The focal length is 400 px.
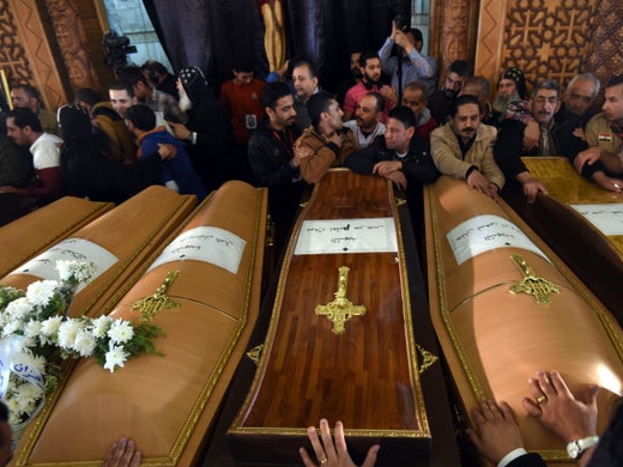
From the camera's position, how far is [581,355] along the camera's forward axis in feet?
4.42

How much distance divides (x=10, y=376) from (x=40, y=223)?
5.37ft

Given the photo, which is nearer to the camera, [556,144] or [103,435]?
[103,435]

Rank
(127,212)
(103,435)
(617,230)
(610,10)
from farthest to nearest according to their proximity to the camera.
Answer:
1. (610,10)
2. (127,212)
3. (617,230)
4. (103,435)

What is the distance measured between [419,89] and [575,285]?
223 centimetres

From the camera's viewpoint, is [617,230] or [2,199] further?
[2,199]

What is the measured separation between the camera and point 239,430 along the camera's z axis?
1.26 meters

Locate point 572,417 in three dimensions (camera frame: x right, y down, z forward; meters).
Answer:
(0.80, 0.57, 1.14)

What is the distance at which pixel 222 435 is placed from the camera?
138 cm

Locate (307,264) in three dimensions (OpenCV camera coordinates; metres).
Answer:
(-0.01, 0.17, 2.16)

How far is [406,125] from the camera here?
295 cm

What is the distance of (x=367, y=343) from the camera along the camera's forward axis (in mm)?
1601

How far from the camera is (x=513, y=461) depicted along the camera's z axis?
106cm

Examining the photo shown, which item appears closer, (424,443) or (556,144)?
(424,443)

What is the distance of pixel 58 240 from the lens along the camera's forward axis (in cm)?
278

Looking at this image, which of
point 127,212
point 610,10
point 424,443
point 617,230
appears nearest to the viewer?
point 424,443

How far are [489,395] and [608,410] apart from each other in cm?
36

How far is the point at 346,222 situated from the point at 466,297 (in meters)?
0.93

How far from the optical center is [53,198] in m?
3.62

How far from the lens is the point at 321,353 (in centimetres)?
158

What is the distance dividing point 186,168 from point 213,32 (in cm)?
257

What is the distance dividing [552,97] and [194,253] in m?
3.11

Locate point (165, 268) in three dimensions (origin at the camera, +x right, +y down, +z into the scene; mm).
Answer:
(-743, 188, 2146)
